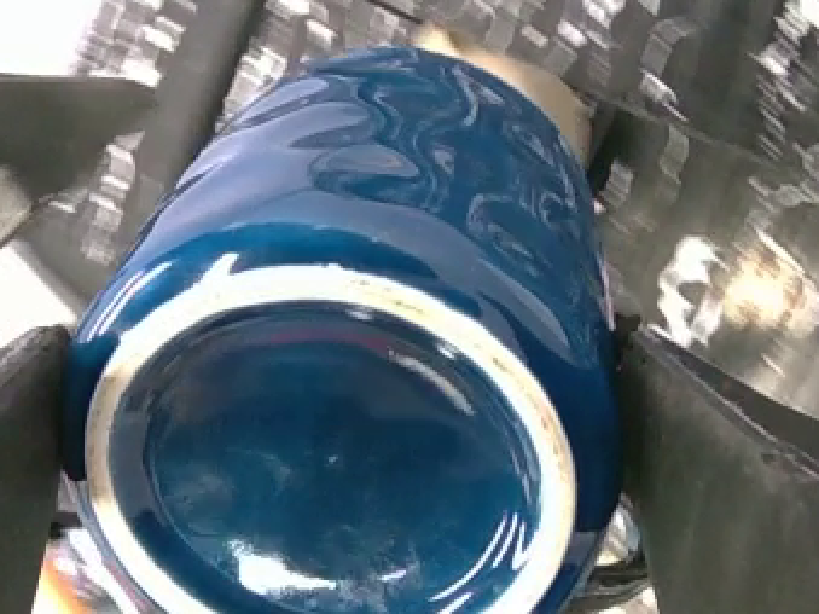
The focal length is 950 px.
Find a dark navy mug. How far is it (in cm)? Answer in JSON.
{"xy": [341, 356], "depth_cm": 12.3}
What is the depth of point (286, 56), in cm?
58.7
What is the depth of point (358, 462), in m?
0.130
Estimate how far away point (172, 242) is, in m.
0.125
